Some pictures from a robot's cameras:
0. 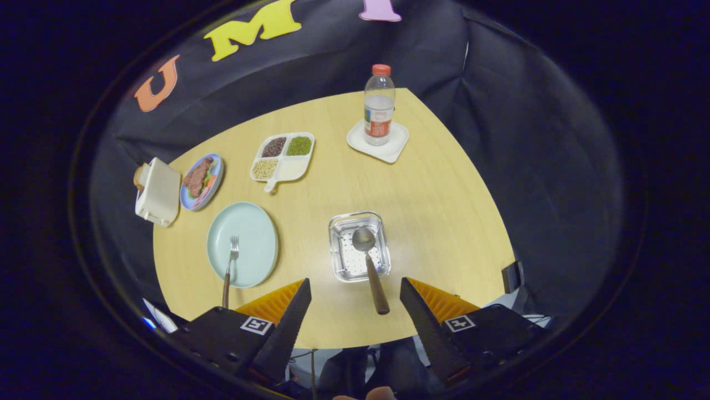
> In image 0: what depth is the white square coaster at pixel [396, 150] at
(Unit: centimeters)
It's roughly 40.0 centimeters from the lens.
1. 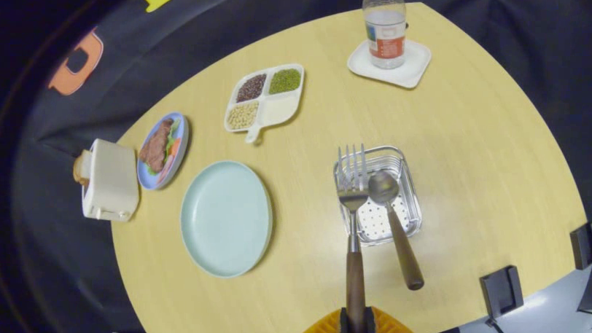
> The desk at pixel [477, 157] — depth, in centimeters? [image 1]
Roughly 26.2 centimeters.
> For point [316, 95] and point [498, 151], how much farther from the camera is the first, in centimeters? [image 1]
It's 16.0 centimeters deeper.
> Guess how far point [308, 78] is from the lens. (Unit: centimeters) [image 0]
Around 51.4 centimeters.
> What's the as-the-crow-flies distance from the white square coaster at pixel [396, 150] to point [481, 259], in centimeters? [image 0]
Estimated: 33.9 centimeters.
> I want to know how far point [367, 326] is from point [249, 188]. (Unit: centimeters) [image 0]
Best guess: 44.0 centimeters.
